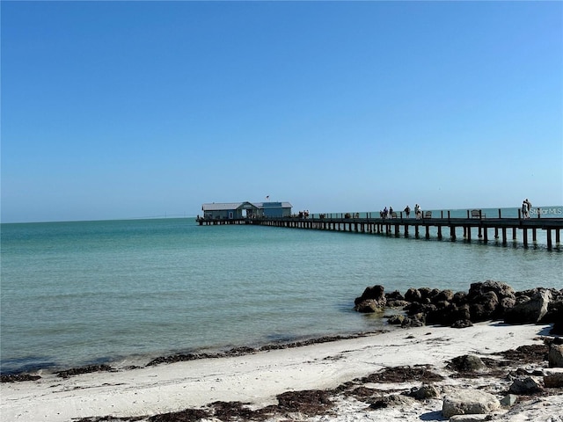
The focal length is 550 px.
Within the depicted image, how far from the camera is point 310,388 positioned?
754cm

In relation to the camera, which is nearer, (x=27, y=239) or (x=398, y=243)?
(x=398, y=243)

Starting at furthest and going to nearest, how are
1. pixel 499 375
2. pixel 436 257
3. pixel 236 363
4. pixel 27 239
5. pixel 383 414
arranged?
pixel 27 239 → pixel 436 257 → pixel 236 363 → pixel 499 375 → pixel 383 414

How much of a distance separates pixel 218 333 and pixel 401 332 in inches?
159

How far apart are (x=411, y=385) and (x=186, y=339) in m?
6.04

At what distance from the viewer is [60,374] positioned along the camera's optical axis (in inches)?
374

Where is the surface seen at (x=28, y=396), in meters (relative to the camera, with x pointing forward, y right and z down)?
(8.05, -3.69, 2.70)

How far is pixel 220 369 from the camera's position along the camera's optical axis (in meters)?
9.08

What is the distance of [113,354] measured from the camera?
10.9 metres

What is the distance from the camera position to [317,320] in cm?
1358

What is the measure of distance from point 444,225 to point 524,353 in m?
32.8

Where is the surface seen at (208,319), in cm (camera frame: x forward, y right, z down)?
(1400, -184, 276)

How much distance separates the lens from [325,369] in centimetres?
848

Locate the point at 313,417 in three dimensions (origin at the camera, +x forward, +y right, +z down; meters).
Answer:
(6.14, 0.36, 2.30)

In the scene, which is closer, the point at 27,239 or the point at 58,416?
the point at 58,416

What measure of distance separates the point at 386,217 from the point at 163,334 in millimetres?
42693

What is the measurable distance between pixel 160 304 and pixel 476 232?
40.5 metres

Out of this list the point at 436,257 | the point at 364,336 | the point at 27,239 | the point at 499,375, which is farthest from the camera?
the point at 27,239

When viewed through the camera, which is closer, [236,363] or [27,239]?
[236,363]

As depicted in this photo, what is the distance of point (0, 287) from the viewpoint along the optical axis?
22.6 meters

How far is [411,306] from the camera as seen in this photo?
14445mm

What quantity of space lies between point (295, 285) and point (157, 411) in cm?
1306

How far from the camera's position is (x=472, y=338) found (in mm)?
10250
